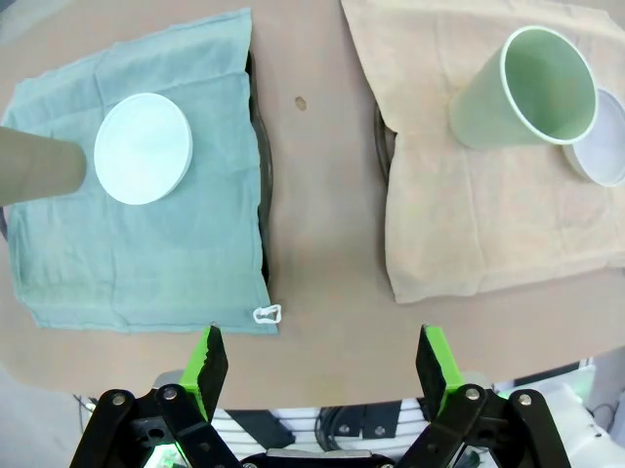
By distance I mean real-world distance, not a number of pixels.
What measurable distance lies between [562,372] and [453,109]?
1.791 ft

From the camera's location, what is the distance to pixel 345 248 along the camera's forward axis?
380 mm

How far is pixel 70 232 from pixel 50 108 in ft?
0.564

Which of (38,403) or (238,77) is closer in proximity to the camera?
(238,77)

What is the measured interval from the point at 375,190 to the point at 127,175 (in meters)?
0.259

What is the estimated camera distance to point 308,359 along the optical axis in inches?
15.83

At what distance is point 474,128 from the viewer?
0.948ft

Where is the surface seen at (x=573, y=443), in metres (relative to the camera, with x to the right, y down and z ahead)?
(0.403, 0.318, 0.386)

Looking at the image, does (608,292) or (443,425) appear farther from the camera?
(608,292)

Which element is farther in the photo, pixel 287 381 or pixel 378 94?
pixel 287 381

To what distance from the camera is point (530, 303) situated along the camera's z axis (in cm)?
37.9

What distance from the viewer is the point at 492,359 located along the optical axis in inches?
15.41

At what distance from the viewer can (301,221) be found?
379 millimetres

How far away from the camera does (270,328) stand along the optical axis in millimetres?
393

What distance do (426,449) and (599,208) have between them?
43.3 cm

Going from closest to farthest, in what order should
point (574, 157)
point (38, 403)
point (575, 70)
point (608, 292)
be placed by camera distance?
point (575, 70) → point (574, 157) → point (608, 292) → point (38, 403)

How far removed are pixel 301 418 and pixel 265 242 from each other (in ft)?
1.219

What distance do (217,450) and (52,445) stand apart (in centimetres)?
248.9

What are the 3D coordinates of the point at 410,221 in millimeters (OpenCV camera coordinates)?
(94, -20, 348)

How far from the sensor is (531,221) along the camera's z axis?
353 millimetres

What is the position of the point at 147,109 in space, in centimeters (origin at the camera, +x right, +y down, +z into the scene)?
(-17.0, -13.2, 31.2)

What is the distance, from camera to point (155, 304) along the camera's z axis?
377mm

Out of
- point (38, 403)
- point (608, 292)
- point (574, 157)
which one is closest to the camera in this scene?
point (574, 157)
